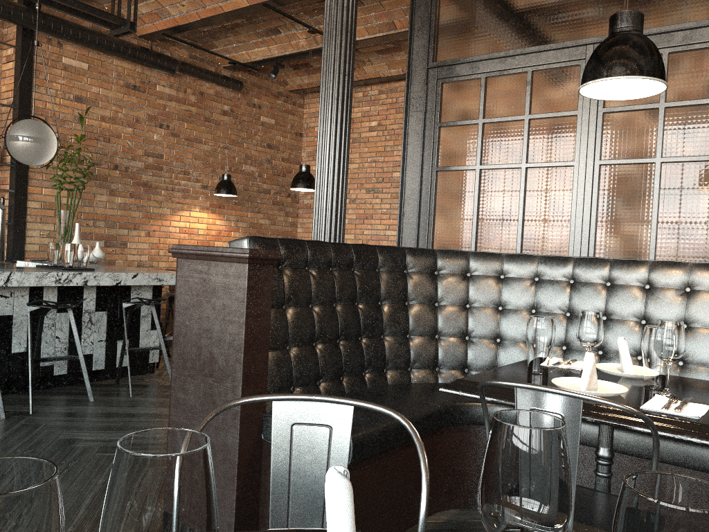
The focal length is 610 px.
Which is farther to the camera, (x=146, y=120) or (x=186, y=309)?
(x=146, y=120)

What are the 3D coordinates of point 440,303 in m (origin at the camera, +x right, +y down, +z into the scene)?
(0.47, 0.20, 3.35)

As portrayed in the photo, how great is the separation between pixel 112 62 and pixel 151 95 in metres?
0.57

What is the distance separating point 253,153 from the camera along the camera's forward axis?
8.55 meters

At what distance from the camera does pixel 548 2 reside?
12.4ft

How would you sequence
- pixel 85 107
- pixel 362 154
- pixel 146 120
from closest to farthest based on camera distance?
pixel 85 107, pixel 146 120, pixel 362 154

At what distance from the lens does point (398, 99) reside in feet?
27.4

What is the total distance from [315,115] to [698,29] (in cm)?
650

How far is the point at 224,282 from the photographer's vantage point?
2415mm

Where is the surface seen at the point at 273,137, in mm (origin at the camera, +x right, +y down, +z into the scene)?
(-1174, -1853, 8858)

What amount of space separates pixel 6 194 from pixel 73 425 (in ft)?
11.1

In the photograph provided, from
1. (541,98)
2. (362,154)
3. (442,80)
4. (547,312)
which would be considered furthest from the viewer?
(362,154)

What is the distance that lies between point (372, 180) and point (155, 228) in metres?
3.00

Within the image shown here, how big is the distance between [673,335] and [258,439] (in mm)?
1547

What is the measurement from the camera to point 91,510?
2.62m

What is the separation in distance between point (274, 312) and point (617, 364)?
141cm

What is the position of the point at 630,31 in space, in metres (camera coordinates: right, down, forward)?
(0.94, -0.79, 2.08)

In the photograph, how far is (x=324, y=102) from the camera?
144 inches

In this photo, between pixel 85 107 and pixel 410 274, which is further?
pixel 85 107

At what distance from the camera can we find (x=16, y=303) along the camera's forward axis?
4.41 metres

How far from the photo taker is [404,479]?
8.39ft

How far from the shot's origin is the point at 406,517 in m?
2.59

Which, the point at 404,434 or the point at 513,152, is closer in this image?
the point at 404,434
